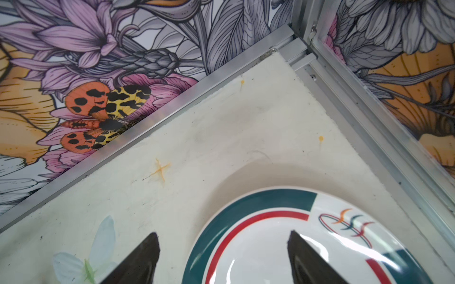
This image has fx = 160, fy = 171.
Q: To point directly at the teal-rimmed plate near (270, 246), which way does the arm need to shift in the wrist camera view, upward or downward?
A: down
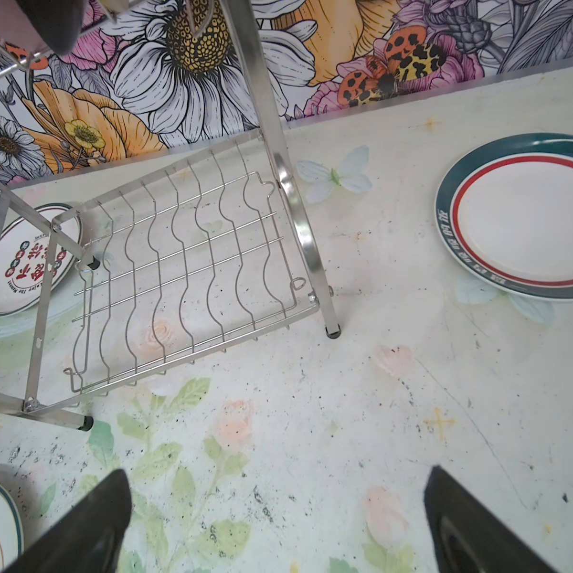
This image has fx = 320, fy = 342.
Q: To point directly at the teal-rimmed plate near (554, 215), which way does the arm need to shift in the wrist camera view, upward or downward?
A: up
